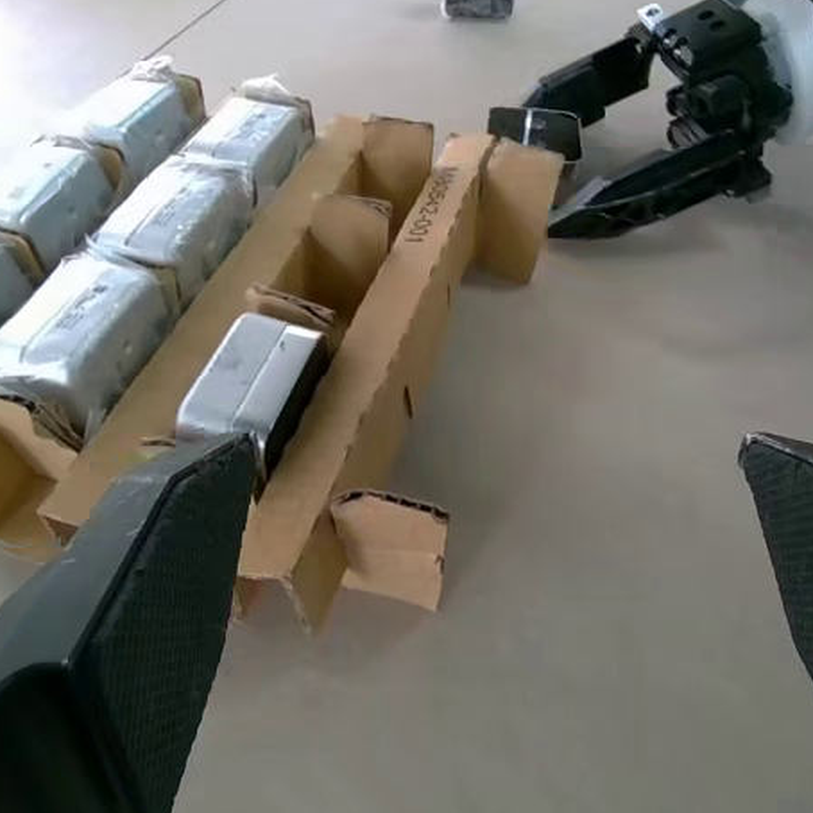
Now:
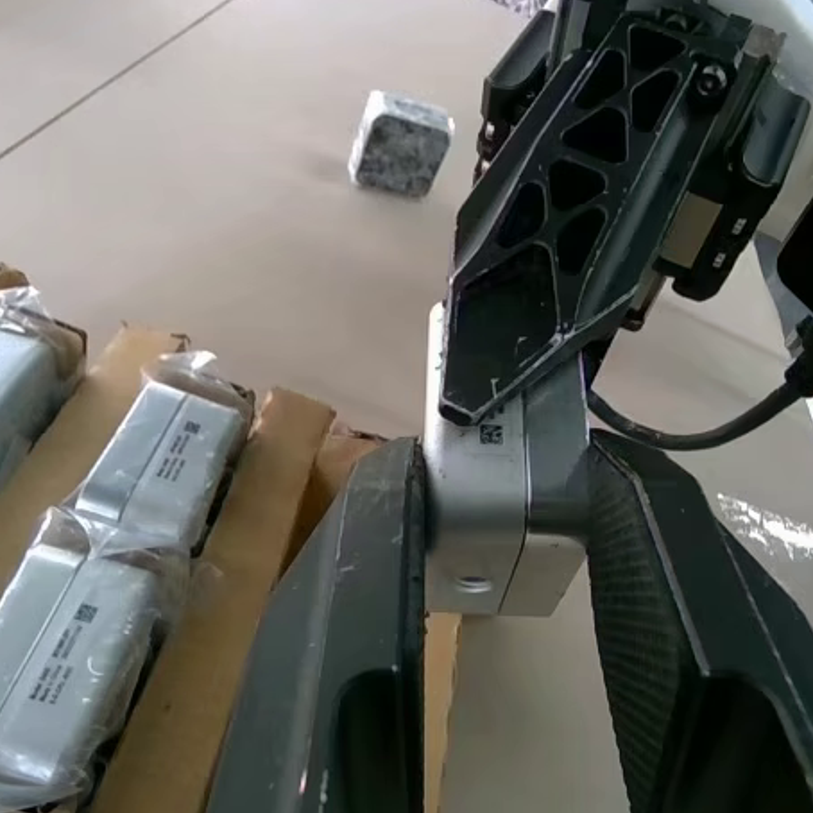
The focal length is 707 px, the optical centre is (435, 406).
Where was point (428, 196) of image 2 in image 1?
[513, 14]
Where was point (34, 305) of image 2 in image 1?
[168, 67]
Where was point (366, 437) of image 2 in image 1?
[390, 119]
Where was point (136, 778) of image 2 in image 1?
[219, 286]
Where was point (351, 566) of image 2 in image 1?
on the gripper
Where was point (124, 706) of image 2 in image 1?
[209, 244]
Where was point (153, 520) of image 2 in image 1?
[230, 156]
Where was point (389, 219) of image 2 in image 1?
[474, 37]
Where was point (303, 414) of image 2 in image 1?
[356, 126]
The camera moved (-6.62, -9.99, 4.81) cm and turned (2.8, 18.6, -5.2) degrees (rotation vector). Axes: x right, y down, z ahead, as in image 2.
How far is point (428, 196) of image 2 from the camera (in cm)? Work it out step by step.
In image 1: (513, 14)
Lens distortion: small
Without the rotation = (513, 14) rotated by (-2.8, -18.6, 5.2) degrees = (316, 53)
Parallax in y = 53 - 196 = -143 px
Pixels from centre = 53 - 406 = -353 px
Depth = (focal length · move down - pixels from centre · move ahead) / parallax = (707 · (-9.99) - (-353) · 4.81) / (-143) = (-7062.93 - (-1697.93)) / (-143) = -5365 / (-143) = 37.5 cm
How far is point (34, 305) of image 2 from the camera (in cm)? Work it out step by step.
In image 1: (168, 67)
Lens distortion: small
Without the rotation = (168, 67) rotated by (-2.8, -18.6, 5.2) degrees = (-91, 10)
Parallax in y = 10 - 305 = -295 px
Pixels from centre = 10 - 406 = -396 px
Depth = (focal length · move down - pixels from centre · move ahead) / parallax = (707 · (-9.99) - (-396) · 4.81) / (-295) = (-7062.93 - (-1904.76)) / (-295) = -5158.17 / (-295) = 17.5 cm
